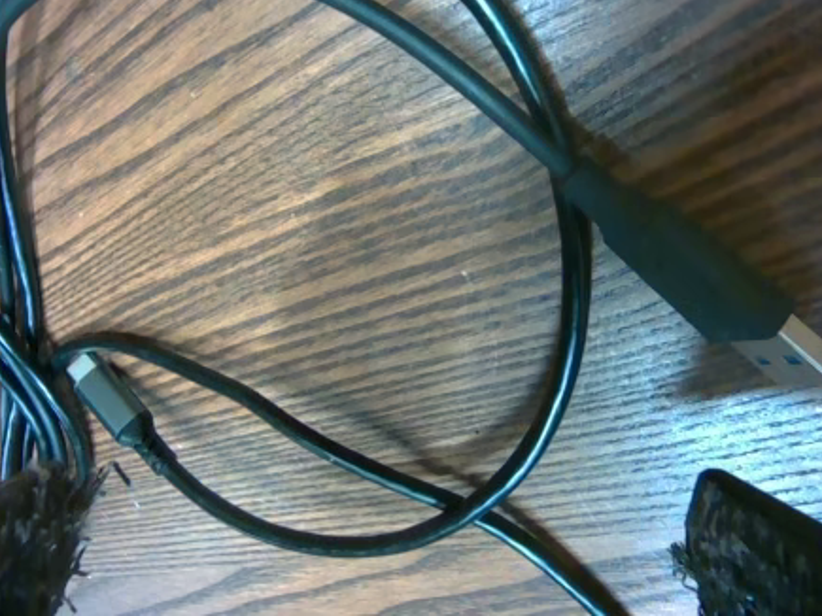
**If this photo were flipped left to right, which half would the small silver plug located at <106, 399> appear in, left or right?**
Right.

**In image coordinates where y increases downward, which object has the bigger y value: the USB plug located at <702, 286> or the small silver plug located at <106, 399>?**
The small silver plug.

**If I stand where the camera is, which way do I move my hand to go from the small silver plug located at <106, 399> to the USB plug located at <702, 286>, right or left?**
Right.

**If an ultrasonic sensor beside the lens pinged both, which echo would return first: the USB plug located at <702, 286> or the small silver plug located at <106, 399>?**
The USB plug.

